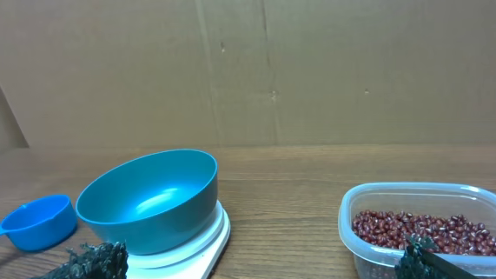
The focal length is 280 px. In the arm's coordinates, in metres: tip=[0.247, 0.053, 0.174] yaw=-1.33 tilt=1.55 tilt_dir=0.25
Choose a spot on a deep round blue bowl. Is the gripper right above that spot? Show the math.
Deep round blue bowl: at (147, 204)
Where the gripper would land: below the picture
Gap right in the picture ~ -0.191 m
Gap up in the picture ~ 0.261 m
Picture right, in the arm's axes = (cos(yaw), sin(yaw)) = (cos(-1.33), sin(-1.33)) = (0.238, -0.971)
Picture up, in the arm's axes = (-sin(yaw), cos(yaw)) = (0.971, 0.238)
Move = gap right * picture right + gap up * picture up = -0.191 * (0.238, -0.971) + 0.261 * (0.971, 0.238) = (0.208, 0.248) m
New position = tip + move = (0.247, 0.053) + (0.208, 0.248) = (0.455, 0.301) m
Length of the move = sqrt(0.208**2 + 0.248**2) = 0.324 m
Lined up (within 0.02 m)? 0.324 >= 0.02, so no
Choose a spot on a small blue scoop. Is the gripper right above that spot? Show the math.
Small blue scoop: at (38, 225)
Where the gripper would land: below the picture
Gap right in the picture ~ -0.337 m
Gap up in the picture ~ 0.234 m
Picture right, in the arm's axes = (cos(yaw), sin(yaw)) = (cos(-1.33), sin(-1.33)) = (0.238, -0.971)
Picture up, in the arm's axes = (-sin(yaw), cos(yaw)) = (0.971, 0.238)
Move = gap right * picture right + gap up * picture up = -0.337 * (0.238, -0.971) + 0.234 * (0.971, 0.238) = (0.147, 0.383) m
New position = tip + move = (0.247, 0.053) + (0.147, 0.383) = (0.394, 0.436) m
Length of the move = sqrt(0.147**2 + 0.383**2) = 0.410 m
Lined up (within 0.02 m)? 0.410 >= 0.02, so no
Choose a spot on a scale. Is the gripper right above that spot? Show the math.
Scale: at (168, 275)
Where the gripper would land: below the picture
Gap right in the picture ~ -0.129 m
Gap up in the picture ~ 0.149 m
Picture right, in the arm's axes = (cos(yaw), sin(yaw)) = (cos(-1.33), sin(-1.33)) = (0.238, -0.971)
Picture up, in the arm's axes = (-sin(yaw), cos(yaw)) = (0.971, 0.238)
Move = gap right * picture right + gap up * picture up = -0.129 * (0.238, -0.971) + 0.149 * (0.971, 0.238) = (0.114, 0.161) m
New position = tip + move = (0.247, 0.053) + (0.114, 0.161) = (0.361, 0.214) m
Length of the move = sqrt(0.114**2 + 0.161**2) = 0.197 m
Lined up (within 0.02 m)? 0.197 >= 0.02, so no
